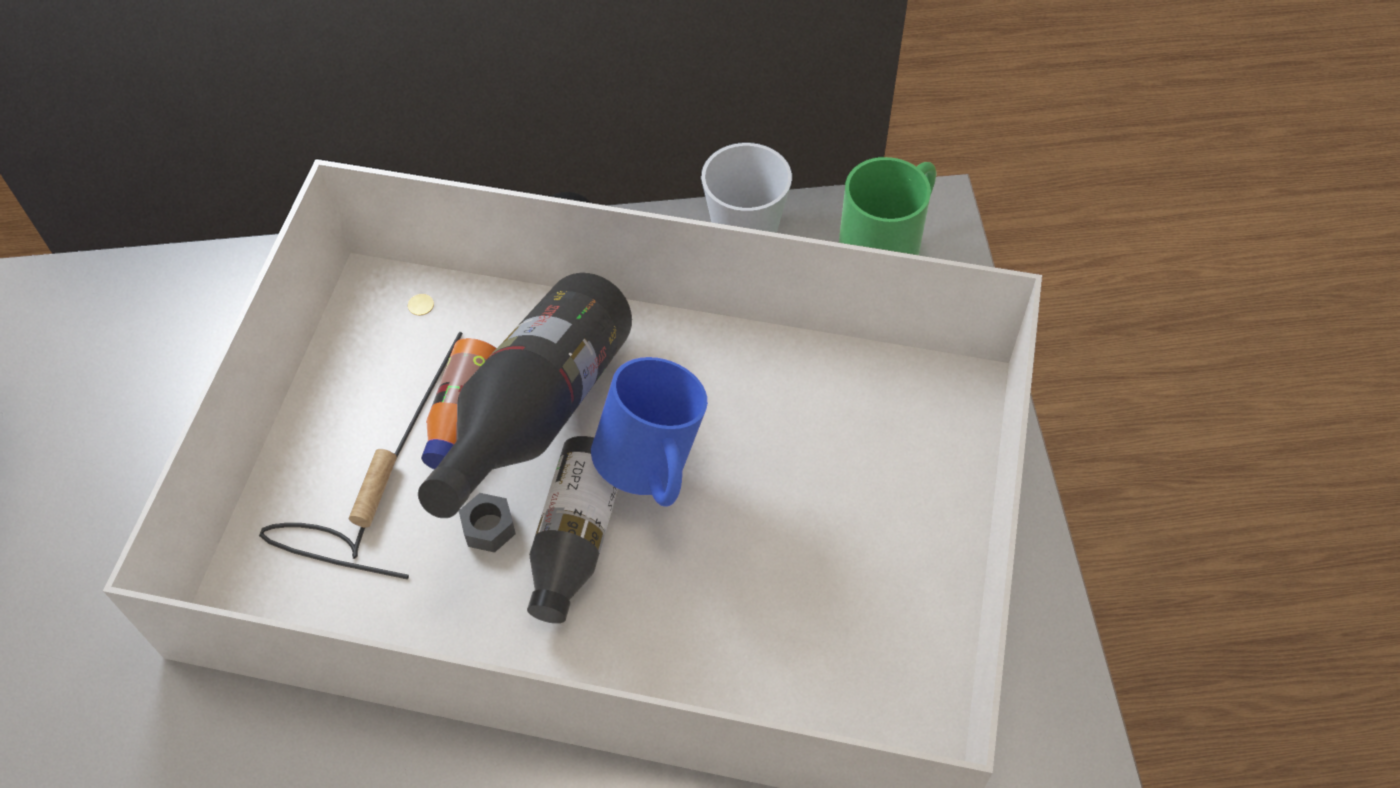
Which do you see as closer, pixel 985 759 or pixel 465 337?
pixel 985 759

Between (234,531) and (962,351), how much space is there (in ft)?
2.02

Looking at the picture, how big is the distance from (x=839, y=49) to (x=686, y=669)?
82.7 centimetres

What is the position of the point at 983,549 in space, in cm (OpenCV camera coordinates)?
(22.1, 12.1, 105.7)

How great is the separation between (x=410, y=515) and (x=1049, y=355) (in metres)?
1.15

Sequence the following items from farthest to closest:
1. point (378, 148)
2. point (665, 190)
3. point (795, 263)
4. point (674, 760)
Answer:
point (665, 190) > point (378, 148) > point (795, 263) > point (674, 760)

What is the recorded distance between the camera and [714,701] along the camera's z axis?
993 mm

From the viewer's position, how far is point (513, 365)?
3.199 feet

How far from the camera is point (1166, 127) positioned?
7.175 ft

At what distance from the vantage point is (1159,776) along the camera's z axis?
161.5 centimetres

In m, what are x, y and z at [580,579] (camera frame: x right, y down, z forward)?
(-0.089, 0.139, 1.012)

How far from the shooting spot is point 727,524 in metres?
1.07

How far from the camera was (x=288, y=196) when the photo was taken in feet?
5.44

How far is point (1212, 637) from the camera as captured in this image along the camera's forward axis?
171.0 centimetres

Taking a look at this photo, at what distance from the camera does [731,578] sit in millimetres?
1046

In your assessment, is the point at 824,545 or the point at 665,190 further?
the point at 665,190

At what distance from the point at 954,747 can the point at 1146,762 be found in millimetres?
765
